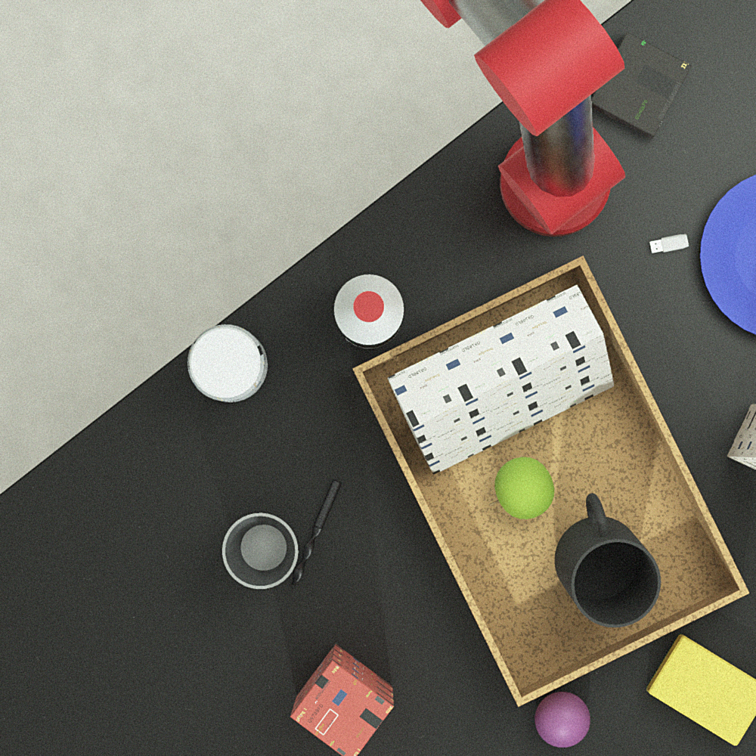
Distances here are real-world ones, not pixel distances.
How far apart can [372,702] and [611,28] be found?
75.6 cm

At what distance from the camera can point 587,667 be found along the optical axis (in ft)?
9.107

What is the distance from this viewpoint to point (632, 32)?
2865 mm

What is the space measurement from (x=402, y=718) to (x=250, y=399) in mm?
366

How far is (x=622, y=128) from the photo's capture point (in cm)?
286.3

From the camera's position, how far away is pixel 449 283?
2859 millimetres

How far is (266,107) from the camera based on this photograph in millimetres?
3807

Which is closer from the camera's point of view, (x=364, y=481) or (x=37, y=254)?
(x=364, y=481)

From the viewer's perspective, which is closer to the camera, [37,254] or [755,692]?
[755,692]

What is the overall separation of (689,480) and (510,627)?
245 mm

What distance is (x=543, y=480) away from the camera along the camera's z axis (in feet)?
9.170

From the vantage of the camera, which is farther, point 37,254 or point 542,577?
point 37,254

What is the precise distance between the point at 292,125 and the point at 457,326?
3.410 ft

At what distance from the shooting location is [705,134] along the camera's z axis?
2.863 m

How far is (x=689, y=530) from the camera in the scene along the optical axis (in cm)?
285.1

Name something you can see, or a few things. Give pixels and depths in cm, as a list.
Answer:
- cup (260,550): 284.9 cm

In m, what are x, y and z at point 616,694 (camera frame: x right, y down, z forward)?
(0.247, 0.328, 2.850)

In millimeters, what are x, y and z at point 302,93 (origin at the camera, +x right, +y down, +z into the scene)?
(-105, -394, 3807)
